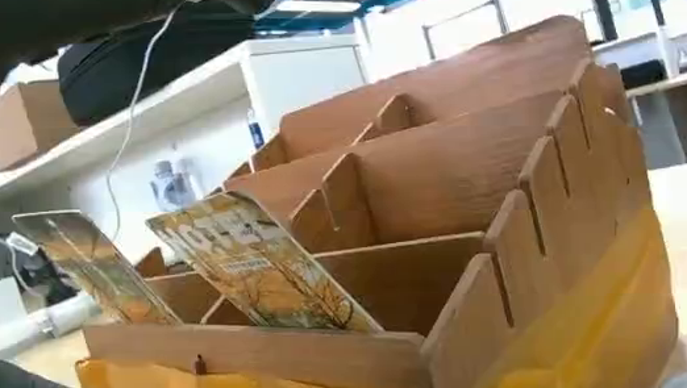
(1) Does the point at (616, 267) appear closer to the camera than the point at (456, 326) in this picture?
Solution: nope
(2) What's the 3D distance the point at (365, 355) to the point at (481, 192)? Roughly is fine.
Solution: It's about 4 inches.
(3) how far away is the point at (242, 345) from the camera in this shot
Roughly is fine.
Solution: It's about 6 inches away.
